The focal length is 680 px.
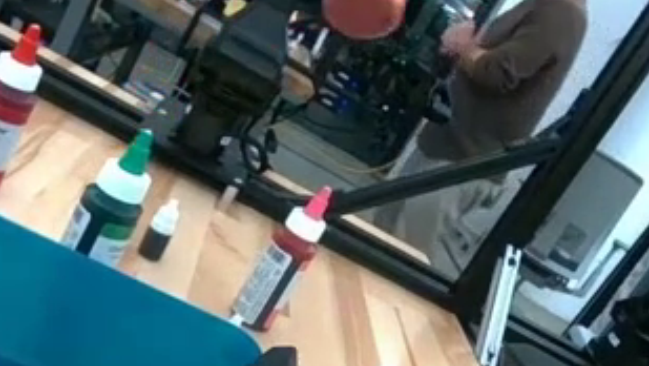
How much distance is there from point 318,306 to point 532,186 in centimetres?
31.7

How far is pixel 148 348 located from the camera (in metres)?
0.358

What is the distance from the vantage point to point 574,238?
368.8 centimetres

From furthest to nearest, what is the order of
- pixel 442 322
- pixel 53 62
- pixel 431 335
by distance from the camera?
1. pixel 53 62
2. pixel 442 322
3. pixel 431 335

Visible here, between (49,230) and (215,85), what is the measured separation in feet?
0.944

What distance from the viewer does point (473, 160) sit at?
772 mm

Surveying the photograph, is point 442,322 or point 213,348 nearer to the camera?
point 213,348

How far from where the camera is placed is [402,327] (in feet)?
2.250

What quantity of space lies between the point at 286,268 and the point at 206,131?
288 mm

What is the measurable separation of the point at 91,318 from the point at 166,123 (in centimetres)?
44.8

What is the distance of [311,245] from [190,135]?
0.293 m

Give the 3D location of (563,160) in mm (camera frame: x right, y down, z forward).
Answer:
(270, -24, 766)

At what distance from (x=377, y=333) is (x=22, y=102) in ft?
1.181

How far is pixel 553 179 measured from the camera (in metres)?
0.772

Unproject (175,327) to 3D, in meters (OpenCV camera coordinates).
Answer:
(-0.079, 0.076, 0.357)

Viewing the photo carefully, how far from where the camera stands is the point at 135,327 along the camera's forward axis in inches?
13.98

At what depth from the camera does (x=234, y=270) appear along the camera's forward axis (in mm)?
590

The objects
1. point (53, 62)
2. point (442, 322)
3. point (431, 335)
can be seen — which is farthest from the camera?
point (53, 62)

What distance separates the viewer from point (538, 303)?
12.376 feet

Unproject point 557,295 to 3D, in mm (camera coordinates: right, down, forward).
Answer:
(1313, 632, 3746)

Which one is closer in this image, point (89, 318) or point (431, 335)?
point (89, 318)

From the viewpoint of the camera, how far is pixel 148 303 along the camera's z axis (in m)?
0.353

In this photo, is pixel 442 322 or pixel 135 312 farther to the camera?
pixel 442 322
